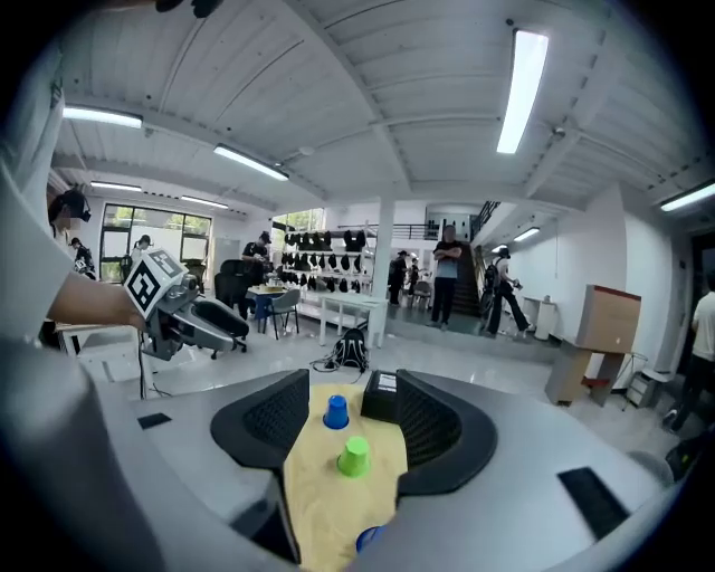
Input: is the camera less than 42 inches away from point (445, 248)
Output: no
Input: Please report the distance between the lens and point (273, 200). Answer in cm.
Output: 398.2 centimeters
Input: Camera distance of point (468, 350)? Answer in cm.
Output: 247.0 centimeters
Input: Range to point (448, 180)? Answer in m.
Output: 2.390 meters
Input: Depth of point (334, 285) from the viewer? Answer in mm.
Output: 2962 millimeters
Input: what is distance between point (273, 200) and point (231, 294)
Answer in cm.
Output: 341.9 centimeters
